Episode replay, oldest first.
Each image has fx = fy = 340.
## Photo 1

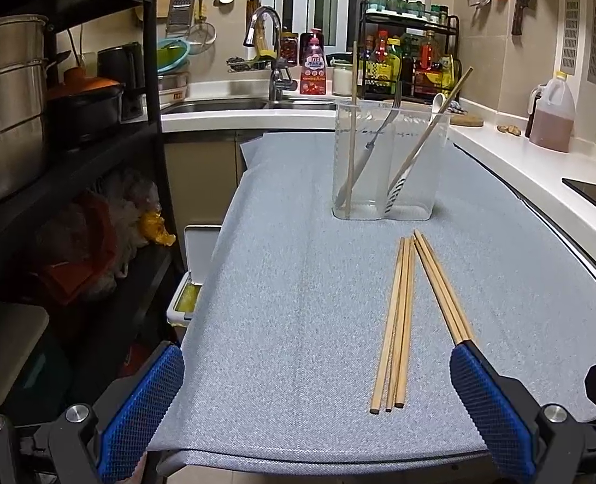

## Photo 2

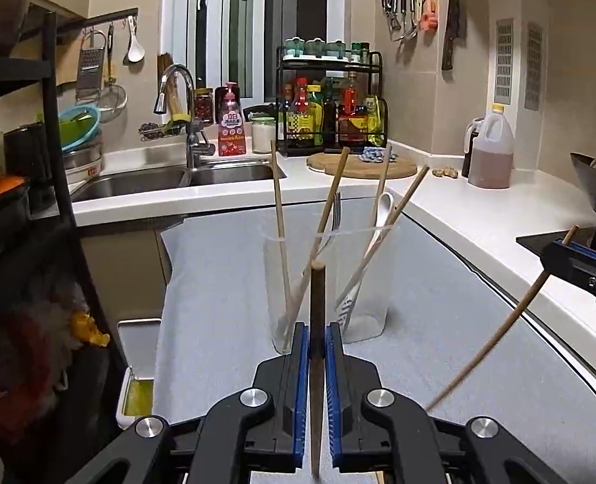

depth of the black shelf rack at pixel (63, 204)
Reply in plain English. The depth is 66 cm.
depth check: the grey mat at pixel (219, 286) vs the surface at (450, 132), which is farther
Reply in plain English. Farther: the surface at (450, 132)
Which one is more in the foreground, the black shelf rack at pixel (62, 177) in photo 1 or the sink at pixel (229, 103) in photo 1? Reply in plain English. The black shelf rack sits closer.
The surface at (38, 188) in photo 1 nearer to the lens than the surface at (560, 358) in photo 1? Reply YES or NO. NO
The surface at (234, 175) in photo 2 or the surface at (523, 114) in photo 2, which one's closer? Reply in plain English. The surface at (523, 114) in photo 2, I think.
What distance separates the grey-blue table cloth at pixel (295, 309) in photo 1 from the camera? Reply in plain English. I'd say 30 cm.
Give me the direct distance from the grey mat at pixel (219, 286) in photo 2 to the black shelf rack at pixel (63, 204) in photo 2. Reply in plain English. About 49 cm, straight-line.
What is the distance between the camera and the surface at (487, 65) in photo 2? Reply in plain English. The surface at (487, 65) in photo 2 sits about 87 cm away.
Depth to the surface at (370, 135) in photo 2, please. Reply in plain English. The camera is 122 cm from the surface at (370, 135) in photo 2.
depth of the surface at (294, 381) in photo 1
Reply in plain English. It's 23 cm away.
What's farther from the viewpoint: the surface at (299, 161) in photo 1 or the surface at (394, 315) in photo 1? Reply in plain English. the surface at (299, 161) in photo 1
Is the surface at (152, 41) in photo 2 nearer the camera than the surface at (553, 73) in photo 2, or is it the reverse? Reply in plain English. The surface at (553, 73) in photo 2, it seems.
